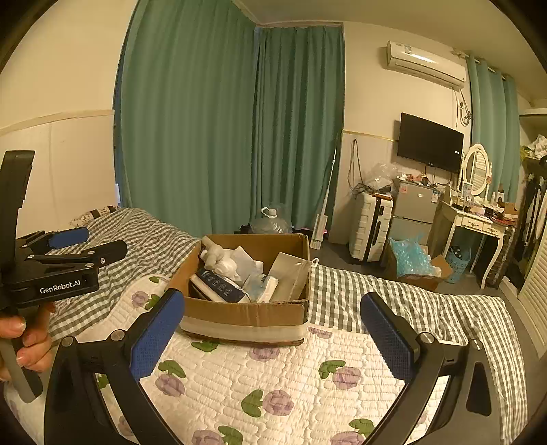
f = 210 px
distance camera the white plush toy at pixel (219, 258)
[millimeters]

It's roughly 377 mm from the lens.

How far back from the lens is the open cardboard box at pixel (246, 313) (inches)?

Roughly 10.5 in from the viewpoint.

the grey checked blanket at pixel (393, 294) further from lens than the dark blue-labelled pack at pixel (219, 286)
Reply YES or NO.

YES

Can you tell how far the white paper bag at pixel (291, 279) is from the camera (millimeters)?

The white paper bag at pixel (291, 279) sits about 315 mm away.

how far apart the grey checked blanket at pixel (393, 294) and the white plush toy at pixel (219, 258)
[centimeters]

~39.9 cm

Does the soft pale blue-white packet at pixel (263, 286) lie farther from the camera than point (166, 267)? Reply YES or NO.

NO

